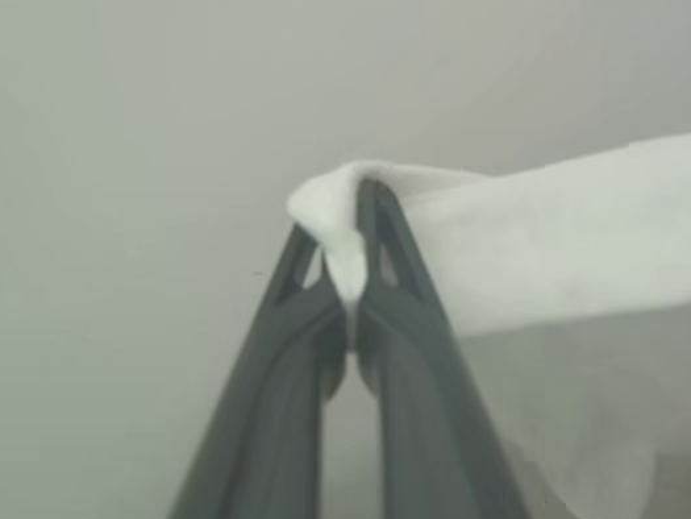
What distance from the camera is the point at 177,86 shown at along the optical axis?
44.8 cm

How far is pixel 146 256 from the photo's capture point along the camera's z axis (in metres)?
0.509

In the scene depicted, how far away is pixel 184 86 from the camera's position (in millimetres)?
449

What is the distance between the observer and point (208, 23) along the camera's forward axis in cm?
43.2

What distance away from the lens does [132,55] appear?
1.428 ft

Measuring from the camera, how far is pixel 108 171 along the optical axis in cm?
47.2

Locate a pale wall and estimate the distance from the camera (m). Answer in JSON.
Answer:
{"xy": [61, 32], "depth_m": 0.424}

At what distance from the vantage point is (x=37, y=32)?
0.422 m
